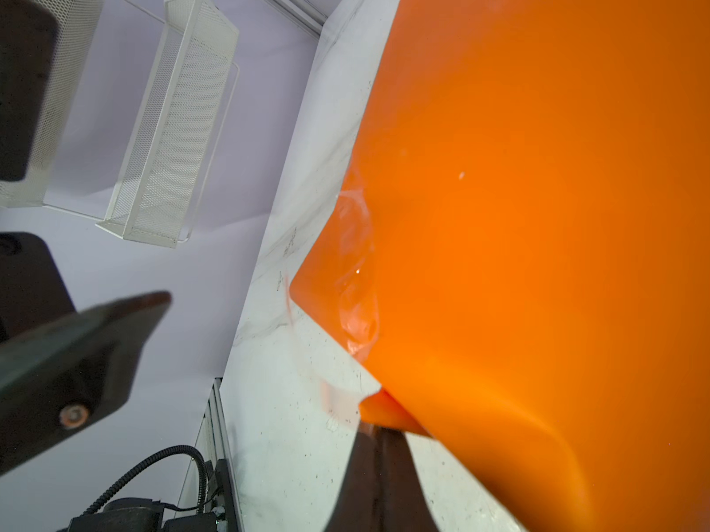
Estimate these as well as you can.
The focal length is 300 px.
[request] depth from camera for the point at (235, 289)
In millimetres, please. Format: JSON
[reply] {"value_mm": 627}
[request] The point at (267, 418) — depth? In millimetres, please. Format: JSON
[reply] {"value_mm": 358}
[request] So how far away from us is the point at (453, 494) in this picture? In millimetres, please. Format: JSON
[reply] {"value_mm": 143}
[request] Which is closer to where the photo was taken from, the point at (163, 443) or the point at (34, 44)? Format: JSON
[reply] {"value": "point at (34, 44)"}
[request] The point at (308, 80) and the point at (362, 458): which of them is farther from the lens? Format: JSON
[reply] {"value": "point at (308, 80)"}
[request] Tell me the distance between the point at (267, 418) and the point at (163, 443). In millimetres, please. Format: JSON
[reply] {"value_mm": 405}
